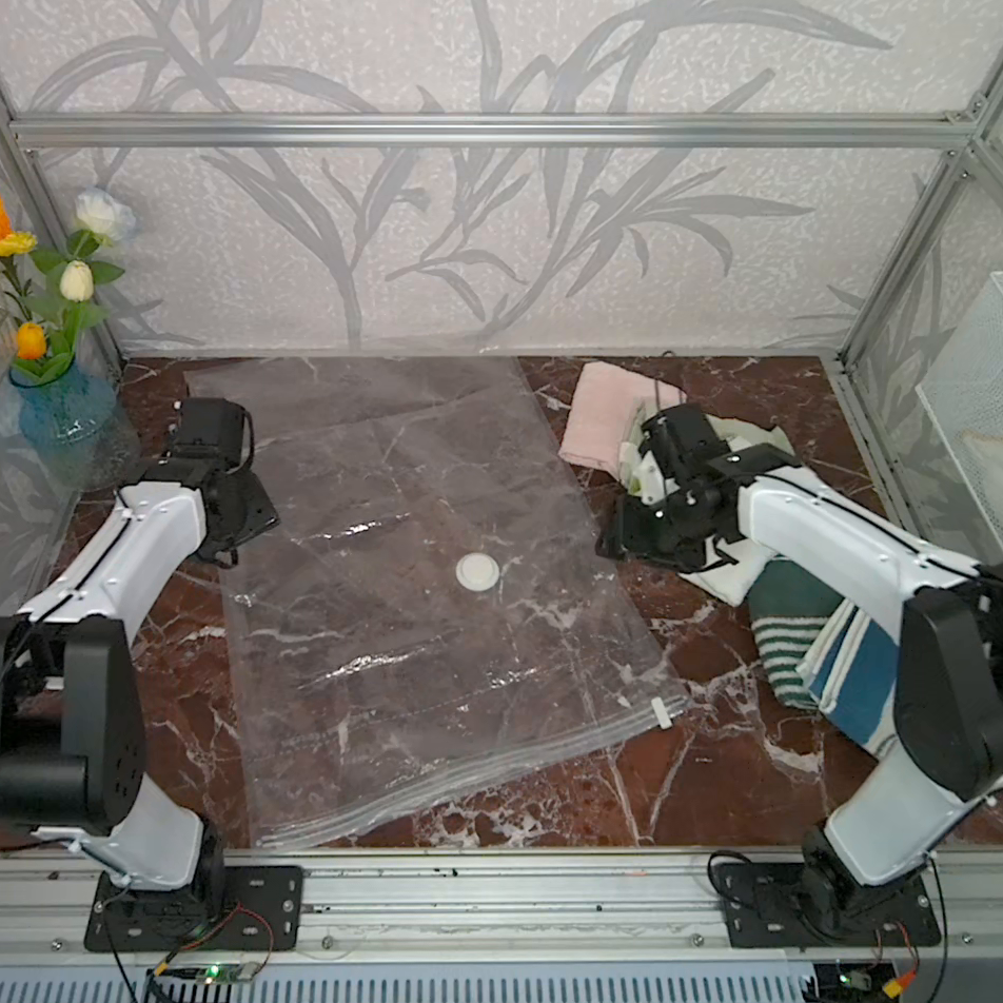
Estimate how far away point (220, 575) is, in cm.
96.8
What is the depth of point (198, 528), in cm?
63.5
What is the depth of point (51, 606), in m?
0.481
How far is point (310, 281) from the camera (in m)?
1.170
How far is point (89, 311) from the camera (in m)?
0.955
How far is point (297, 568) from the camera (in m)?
0.998
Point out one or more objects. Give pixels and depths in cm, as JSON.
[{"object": "orange white artificial flowers", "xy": [48, 291], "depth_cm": 92.9}, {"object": "blue glass vase", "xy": [75, 424], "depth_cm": 98.9}, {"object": "white round bag valve", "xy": [477, 571], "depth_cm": 97.3}]
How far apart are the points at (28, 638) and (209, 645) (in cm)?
47.1
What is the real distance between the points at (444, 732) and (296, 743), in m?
0.162
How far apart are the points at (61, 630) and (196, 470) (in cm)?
19.6
